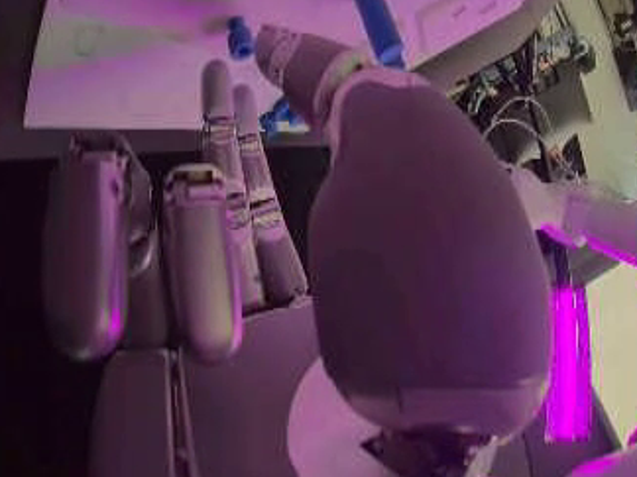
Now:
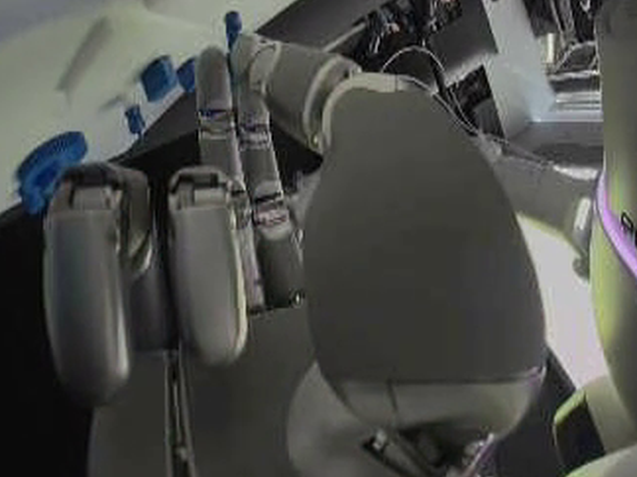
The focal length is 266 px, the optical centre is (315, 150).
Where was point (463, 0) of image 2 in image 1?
[559, 68]
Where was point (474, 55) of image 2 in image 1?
[569, 125]
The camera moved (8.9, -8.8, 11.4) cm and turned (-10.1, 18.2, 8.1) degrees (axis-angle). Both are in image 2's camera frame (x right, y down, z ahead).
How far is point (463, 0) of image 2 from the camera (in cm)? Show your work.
Same point in image 1: (559, 68)
Lens distortion: too large to triangulate
Estimated depth ≈ 127.7 cm
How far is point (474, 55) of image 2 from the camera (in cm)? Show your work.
Same point in image 1: (569, 125)
Lens distortion: too large to triangulate
Estimated depth ≈ 133.1 cm
